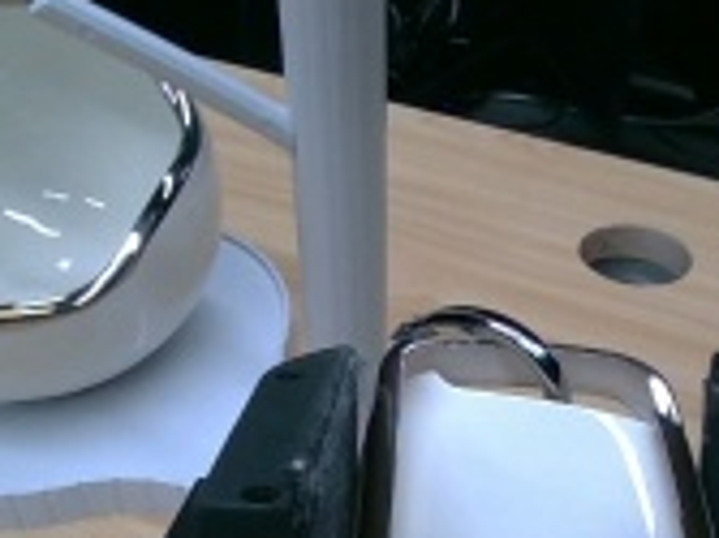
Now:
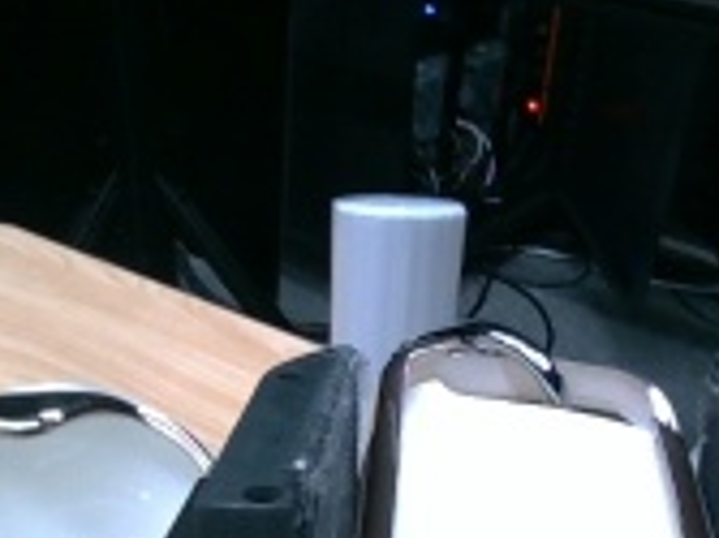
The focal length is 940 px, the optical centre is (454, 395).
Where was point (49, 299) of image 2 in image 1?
out of view
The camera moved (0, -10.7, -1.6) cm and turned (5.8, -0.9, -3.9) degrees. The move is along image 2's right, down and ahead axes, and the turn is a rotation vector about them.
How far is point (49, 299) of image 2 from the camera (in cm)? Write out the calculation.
Match in image 1: out of view, so can't triangulate
Depth by eye ≈ 60.9 cm
